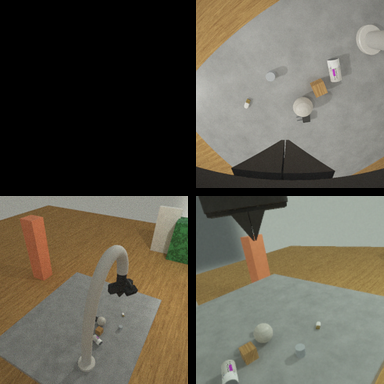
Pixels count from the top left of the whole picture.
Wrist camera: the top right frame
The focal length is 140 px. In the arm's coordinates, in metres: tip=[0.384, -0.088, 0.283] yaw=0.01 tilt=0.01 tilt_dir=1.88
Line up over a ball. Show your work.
Ball: pixel (303, 107)
Spot straight below the gripper: (289, 69)
Error right in the picture ≈ 0.037 m
Error up in the picture ≈ -0.089 m
Picture right, in the arm's axes = (cos(yaw), sin(yaw)) = (cos(0.01), sin(0.01)) = (1.000, 0.010)
Picture up, in the arm's axes = (-sin(yaw), cos(yaw)) = (-0.010, 1.000)
Move = error right × picture right + error up × picture up = 0.037 × (1.000, 0.010) + (-0.089) × (-0.010, 1.000) = (0.038, -0.089) m
Target = tip + move = (0.384, -0.088) + (0.038, -0.089) = (0.422, -0.177) m
Distance to move = √(0.038² + (-0.089)²) = 0.097 m
Lined up to begin with (within 0.02 m)? 0.097 ≥ 0.02, so no
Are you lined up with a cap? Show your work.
Cap: pixel (270, 75)
Spot straight below the gripper: (289, 69)
Error right in the picture ≈ -0.050 m
Error up in the picture ≈ -0.012 m
Picture right, in the arm's axes = (cos(yaw), sin(yaw)) = (cos(0.01), sin(0.01)) = (1.000, 0.010)
Picture up, in the arm's axes = (-sin(yaw), cos(yaw)) = (-0.010, 1.000)
Move = error right × picture right + error up × picture up = -0.050 × (1.000, 0.010) + (-0.012) × (-0.010, 1.000) = (-0.050, -0.013) m
Target = tip + move = (0.384, -0.088) + (-0.050, -0.013) = (0.334, -0.101) m
Distance to move = √((-0.050)² + (-0.013)²) = 0.052 m
Lined up (within 0.02 m)? 0.052 ≥ 0.02, so no
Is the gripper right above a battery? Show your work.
Battery: pixel (334, 70)
Spot straight below the gripper: (289, 69)
Error right in the picture ≈ 0.120 m
Error up in the picture ≈ 0.009 m
Picture right, in the arm's axes = (cos(yaw), sin(yaw)) = (cos(0.01), sin(0.01)) = (1.000, 0.010)
Picture up, in the arm's axes = (-sin(yaw), cos(yaw)) = (-0.010, 1.000)
Move = error right × picture right + error up × picture up = 0.120 × (1.000, 0.010) + 0.009 × (-0.010, 1.000) = (0.120, 0.010) m
Target = tip + move = (0.384, -0.088) + (0.120, 0.010) = (0.504, -0.078) m
Distance to move = √(0.120² + 0.010²) = 0.120 m
Lined up (within 0.02 m)? 0.120 ≥ 0.02, so no
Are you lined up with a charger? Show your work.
Charger: pixel (304, 118)
Spot straight below the gripper: (289, 69)
Error right in the picture ≈ 0.049 m
Error up in the picture ≈ -0.148 m
Picture right, in the arm's axes = (cos(yaw), sin(yaw)) = (cos(0.01), sin(0.01)) = (1.000, 0.010)
Picture up, in the arm's axes = (-sin(yaw), cos(yaw)) = (-0.010, 1.000)
Move = error right × picture right + error up × picture up = 0.049 × (1.000, 0.010) + (-0.148) × (-0.010, 1.000) = (0.050, -0.148) m
Target = tip + move = (0.384, -0.088) + (0.050, -0.148) = (0.434, -0.236) m
Distance to move = √(0.050² + (-0.148)²) = 0.156 m
Lined up (within 0.02 m)? 0.156 ≥ 0.02, so no
